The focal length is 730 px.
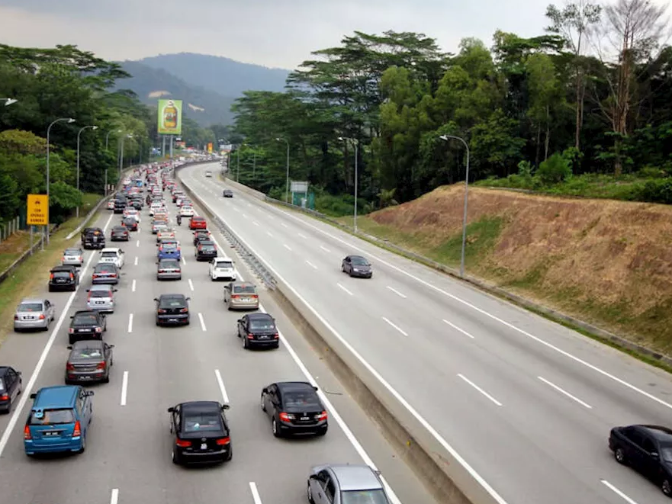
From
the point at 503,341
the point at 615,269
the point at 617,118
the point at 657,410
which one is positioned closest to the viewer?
the point at 657,410

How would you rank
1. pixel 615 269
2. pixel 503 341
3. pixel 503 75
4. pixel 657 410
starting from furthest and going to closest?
pixel 503 75, pixel 615 269, pixel 503 341, pixel 657 410

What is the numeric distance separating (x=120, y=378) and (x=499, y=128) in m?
55.4

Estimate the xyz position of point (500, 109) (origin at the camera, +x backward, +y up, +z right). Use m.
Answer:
(-75.48, 14.61, 16.79)

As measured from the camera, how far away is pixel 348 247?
61.8 metres

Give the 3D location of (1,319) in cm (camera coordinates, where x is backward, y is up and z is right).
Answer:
(-3495, -337, -1653)

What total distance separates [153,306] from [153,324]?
410cm

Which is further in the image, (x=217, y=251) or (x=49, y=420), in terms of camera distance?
(x=217, y=251)

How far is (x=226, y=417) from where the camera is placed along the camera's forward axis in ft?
74.9

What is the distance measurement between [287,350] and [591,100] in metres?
50.9

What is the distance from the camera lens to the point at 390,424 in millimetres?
21646

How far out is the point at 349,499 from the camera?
1556 centimetres

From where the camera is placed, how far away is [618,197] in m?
50.0

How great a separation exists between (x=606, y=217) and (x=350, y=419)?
101 feet

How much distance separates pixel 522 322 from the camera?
38133mm

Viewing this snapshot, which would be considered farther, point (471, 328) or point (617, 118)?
point (617, 118)

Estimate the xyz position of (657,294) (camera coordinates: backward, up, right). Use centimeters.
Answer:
(-3782, -214, 1611)

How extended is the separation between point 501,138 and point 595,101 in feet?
29.8

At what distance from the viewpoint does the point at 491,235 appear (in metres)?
56.5

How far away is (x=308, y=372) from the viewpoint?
28.2 metres

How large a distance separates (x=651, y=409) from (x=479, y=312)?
1448 centimetres

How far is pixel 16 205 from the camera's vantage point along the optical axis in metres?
59.9

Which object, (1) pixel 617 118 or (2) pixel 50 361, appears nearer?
(2) pixel 50 361
